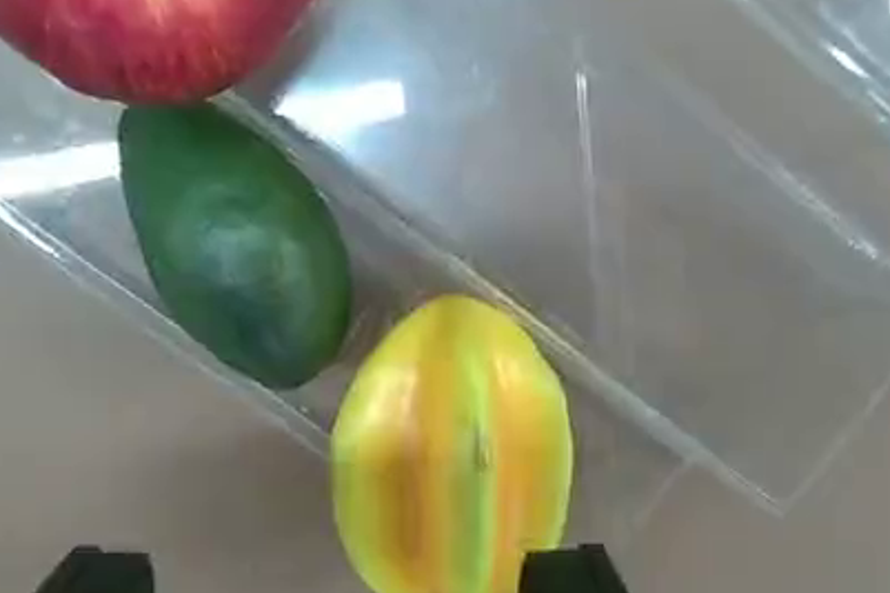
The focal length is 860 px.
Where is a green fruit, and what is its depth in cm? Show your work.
Location: (240, 240)
Edge pixels: (151, 278), (318, 194)
Span in pixels = sqrt((318 - 151)^2 + (278 - 194)^2) = 187 px
Actual span ≈ 5.4 cm
Distance from the camera = focal length * actual span / span in pixels = 860 * 5.4 / 187 = 24.8 cm
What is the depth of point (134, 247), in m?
0.32
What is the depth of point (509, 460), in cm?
24.7
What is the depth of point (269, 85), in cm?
31.4
